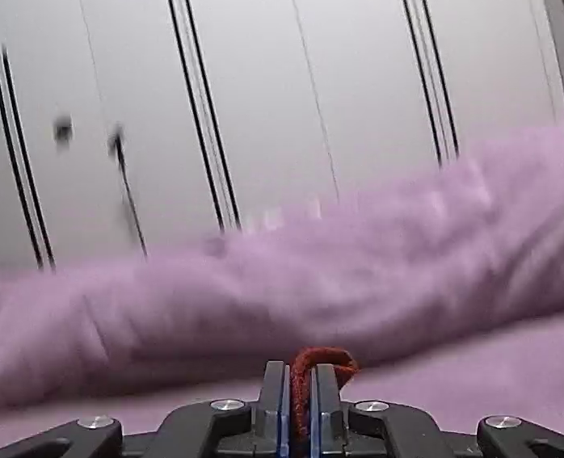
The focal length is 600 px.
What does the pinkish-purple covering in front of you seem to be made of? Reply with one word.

Fabric

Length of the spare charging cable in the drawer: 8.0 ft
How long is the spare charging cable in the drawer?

8.0 ft

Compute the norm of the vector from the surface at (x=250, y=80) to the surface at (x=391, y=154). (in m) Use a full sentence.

From the surface at (x=250, y=80) to the surface at (x=391, y=154) it is 0.54 metres.

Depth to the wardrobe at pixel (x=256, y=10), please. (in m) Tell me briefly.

The wardrobe at pixel (x=256, y=10) sits 1.98 metres from the camera.

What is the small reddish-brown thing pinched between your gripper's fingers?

It looks like a piece of soft, fuzzy cloth.

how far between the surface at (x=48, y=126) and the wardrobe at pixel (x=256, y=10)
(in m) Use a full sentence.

Measured in 3D, the distance from the surface at (x=48, y=126) to the wardrobe at pixel (x=256, y=10) is 0.91 metres.

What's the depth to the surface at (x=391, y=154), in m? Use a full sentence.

The surface at (x=391, y=154) lies at roughly 2.00 metres from the camera.

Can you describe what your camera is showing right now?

A gripper holds a bit of reddish fabric above a rumpled pinkish-purple blanket, with pale panels with dark vertical lines behind it.

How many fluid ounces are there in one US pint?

There are 16 fluid ounces in one US pint.

